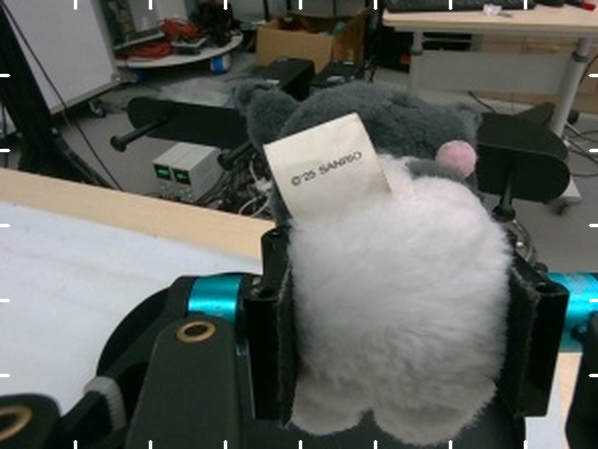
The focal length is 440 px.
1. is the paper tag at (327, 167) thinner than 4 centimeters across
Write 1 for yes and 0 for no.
1
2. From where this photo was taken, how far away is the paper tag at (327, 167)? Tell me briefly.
9.0 centimeters or so.
